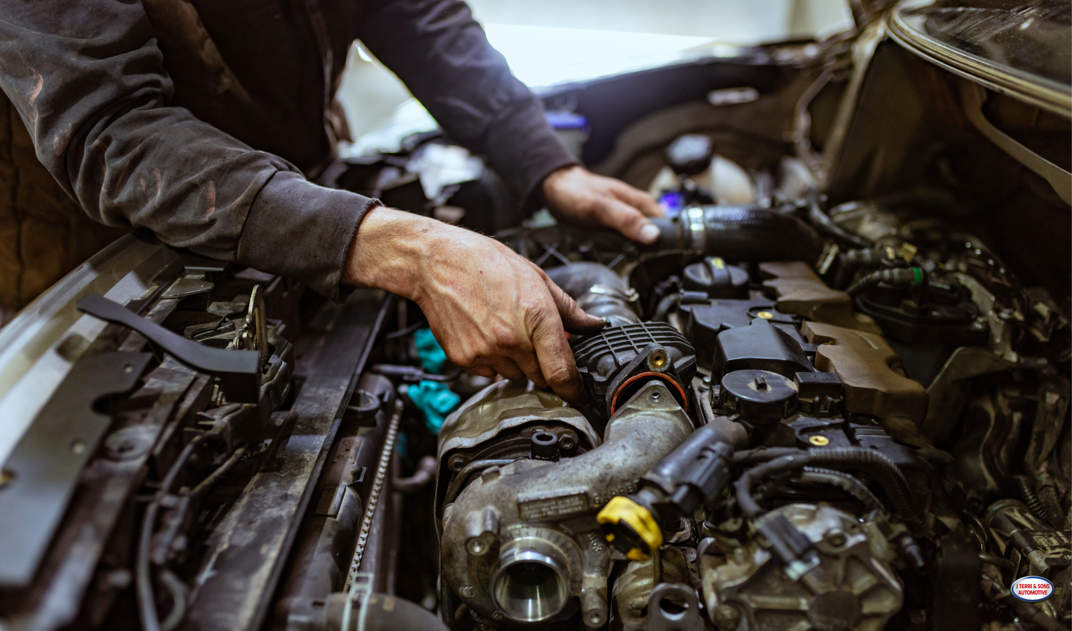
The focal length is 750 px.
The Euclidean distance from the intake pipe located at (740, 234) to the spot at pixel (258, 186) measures 42.1cm.
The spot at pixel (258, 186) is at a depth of 53.4cm.
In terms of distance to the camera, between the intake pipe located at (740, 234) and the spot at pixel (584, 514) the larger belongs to the intake pipe located at (740, 234).
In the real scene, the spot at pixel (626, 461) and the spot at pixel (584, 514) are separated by 4.0cm, point to point.
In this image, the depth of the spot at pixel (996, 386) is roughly 60.2cm.
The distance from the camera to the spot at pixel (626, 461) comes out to 45.0cm.
